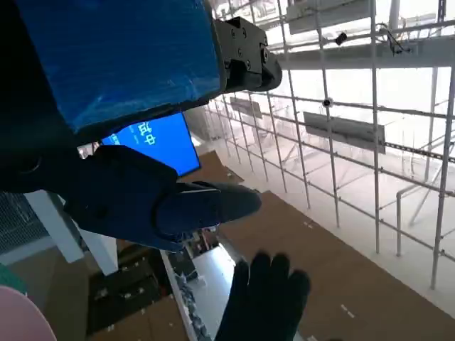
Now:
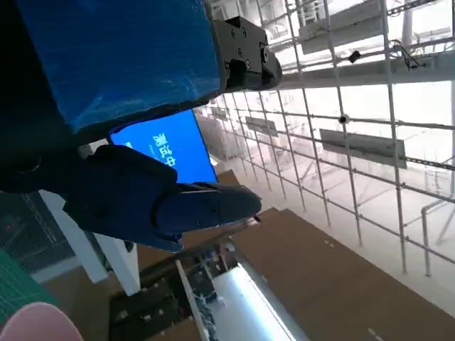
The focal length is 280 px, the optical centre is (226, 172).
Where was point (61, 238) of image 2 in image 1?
[34, 217]
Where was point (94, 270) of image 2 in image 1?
[70, 251]
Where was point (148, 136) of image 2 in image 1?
hidden
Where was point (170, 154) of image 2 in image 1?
[150, 132]
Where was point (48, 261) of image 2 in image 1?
[21, 241]
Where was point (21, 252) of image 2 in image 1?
out of view
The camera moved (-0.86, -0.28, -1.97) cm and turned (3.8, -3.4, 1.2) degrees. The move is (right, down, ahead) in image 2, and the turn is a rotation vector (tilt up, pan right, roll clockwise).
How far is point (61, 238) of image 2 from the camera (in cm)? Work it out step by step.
In image 1: (34, 217)
Lens distortion: small
Without the rotation = (34, 217) rotated by (-3.8, 3.4, -1.2) degrees = (56, 238)
Shift in x = 56 − 61 = -5 px, too small to triangulate
Depth ≈ 120.3 cm
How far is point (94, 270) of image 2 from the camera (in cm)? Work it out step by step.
In image 1: (70, 251)
Lens distortion: small
Without the rotation = (70, 251) rotated by (-3.8, 3.4, -1.2) degrees = (90, 272)
Shift in x = 90 − 94 = -4 px, too small to triangulate
Depth ≈ 97.4 cm
